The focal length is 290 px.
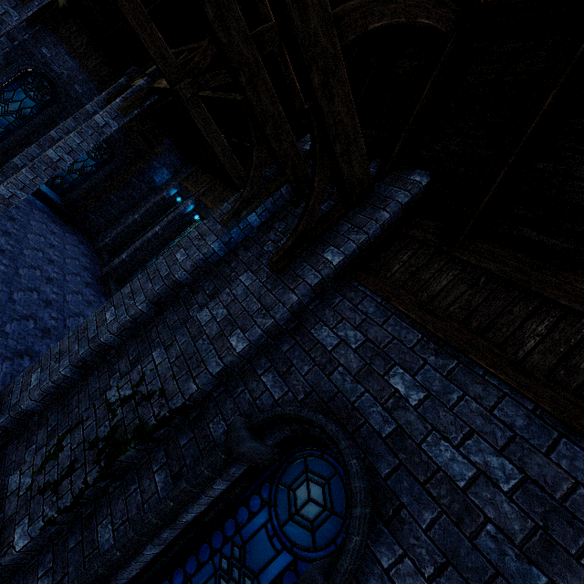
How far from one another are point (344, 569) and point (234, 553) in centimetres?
147

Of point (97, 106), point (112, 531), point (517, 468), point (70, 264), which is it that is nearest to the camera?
point (517, 468)

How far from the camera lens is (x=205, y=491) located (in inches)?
108

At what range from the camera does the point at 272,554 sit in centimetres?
267

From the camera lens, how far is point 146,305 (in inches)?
183

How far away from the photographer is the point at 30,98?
1291cm

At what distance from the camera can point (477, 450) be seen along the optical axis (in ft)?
7.02

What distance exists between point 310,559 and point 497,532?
1544mm

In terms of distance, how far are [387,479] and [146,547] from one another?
7.50 ft

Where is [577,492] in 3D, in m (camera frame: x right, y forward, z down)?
(1.78, 1.83, 1.25)

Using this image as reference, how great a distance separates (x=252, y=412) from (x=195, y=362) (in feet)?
2.95

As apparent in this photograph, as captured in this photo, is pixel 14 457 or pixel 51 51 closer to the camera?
pixel 14 457

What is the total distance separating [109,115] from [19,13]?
4.90 meters

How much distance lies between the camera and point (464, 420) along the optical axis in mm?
2273

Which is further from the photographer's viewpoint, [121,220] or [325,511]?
[121,220]

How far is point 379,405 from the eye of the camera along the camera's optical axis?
2.59m

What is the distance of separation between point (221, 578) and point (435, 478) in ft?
7.32

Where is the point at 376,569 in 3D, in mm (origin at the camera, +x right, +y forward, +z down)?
(579, 2002, 1905)

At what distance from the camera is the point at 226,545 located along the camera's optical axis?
2.86m

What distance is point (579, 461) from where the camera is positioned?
1897mm

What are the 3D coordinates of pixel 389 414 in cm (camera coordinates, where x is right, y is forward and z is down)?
(84, 251, 106)

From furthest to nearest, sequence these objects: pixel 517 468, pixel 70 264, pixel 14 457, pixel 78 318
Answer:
pixel 70 264, pixel 78 318, pixel 14 457, pixel 517 468

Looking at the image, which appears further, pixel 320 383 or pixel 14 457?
pixel 14 457
